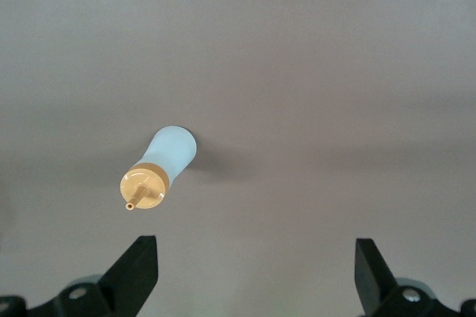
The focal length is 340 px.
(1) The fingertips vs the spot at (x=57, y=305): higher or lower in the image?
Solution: higher
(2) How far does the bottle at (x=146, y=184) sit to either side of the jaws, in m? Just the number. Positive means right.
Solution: -0.145
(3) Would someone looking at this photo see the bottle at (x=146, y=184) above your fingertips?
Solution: yes
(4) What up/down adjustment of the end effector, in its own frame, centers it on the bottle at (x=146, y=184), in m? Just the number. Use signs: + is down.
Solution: 0.038
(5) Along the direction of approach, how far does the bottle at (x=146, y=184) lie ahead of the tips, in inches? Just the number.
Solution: 8.9
